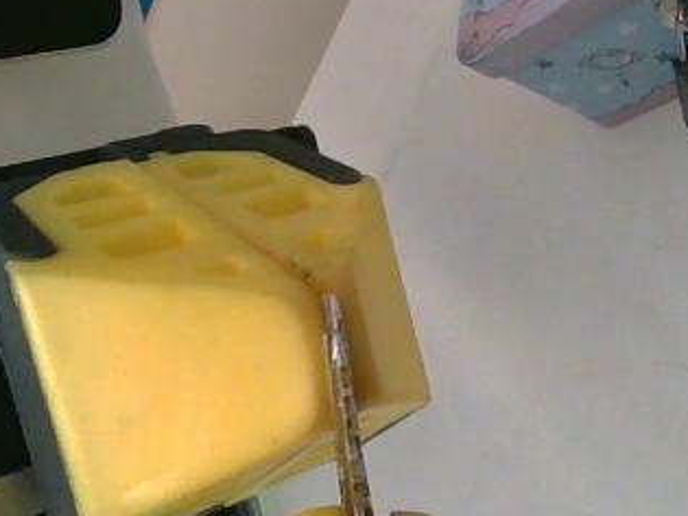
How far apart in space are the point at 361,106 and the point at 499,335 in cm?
25.8

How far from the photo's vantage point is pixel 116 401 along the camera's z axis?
0.095m

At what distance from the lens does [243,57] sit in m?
0.735

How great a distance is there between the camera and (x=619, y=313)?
0.322 meters

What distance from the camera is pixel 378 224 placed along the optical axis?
114 mm

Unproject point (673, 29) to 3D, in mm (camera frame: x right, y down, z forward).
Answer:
(111, -77, 284)

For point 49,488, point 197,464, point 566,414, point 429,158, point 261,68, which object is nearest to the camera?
point 197,464

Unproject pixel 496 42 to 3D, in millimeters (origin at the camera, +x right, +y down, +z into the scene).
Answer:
(56, -79, 311)

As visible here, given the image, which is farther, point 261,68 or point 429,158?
point 261,68

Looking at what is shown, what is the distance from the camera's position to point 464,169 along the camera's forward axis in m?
0.448

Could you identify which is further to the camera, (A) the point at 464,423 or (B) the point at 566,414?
(A) the point at 464,423

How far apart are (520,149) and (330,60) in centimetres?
29.6

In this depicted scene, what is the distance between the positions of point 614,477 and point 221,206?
0.233m

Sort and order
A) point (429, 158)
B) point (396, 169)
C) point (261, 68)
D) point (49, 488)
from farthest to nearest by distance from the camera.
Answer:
point (261, 68) → point (396, 169) → point (429, 158) → point (49, 488)

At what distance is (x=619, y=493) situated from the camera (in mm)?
297

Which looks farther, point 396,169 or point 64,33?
point 396,169

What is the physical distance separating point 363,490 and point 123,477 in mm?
28

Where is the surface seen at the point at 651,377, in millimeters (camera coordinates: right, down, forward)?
(109, 42, 299)

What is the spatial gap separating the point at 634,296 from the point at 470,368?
0.324ft

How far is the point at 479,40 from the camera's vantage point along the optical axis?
1.058 ft

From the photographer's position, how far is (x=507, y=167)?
1.359ft

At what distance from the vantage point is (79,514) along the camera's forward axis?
9.9cm

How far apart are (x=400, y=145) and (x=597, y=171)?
0.183m
